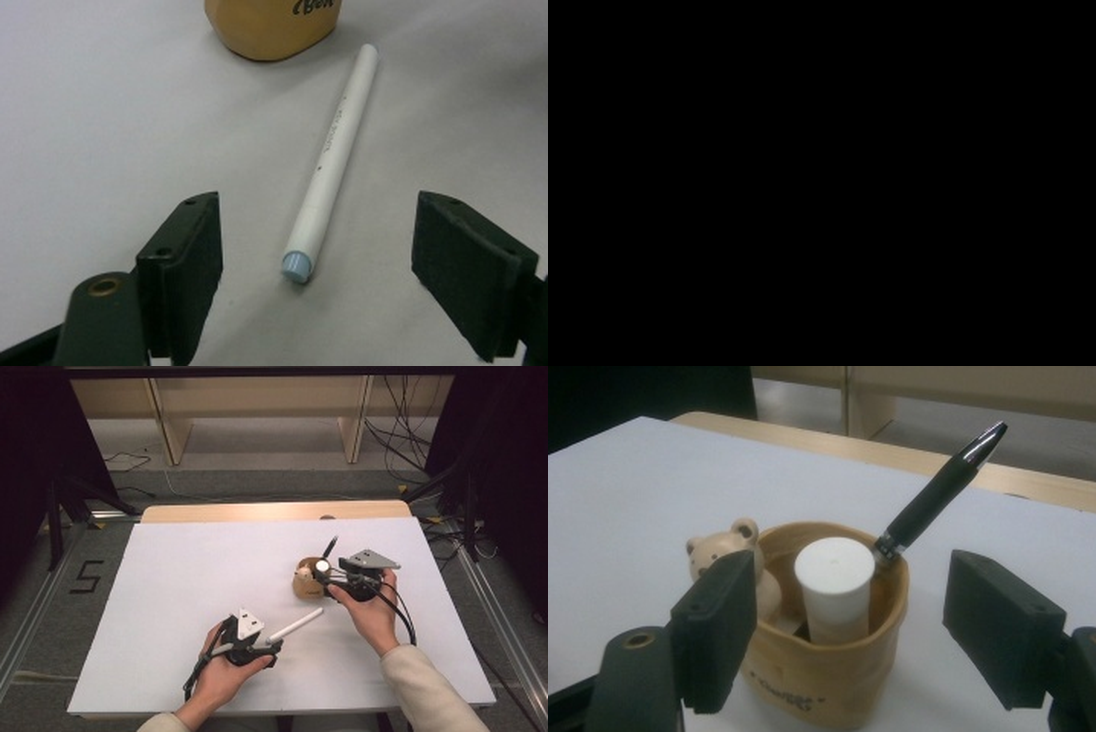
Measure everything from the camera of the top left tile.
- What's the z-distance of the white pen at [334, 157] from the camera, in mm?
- About 158 millimeters.
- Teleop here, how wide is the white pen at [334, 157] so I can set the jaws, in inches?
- About 0.5 inches.
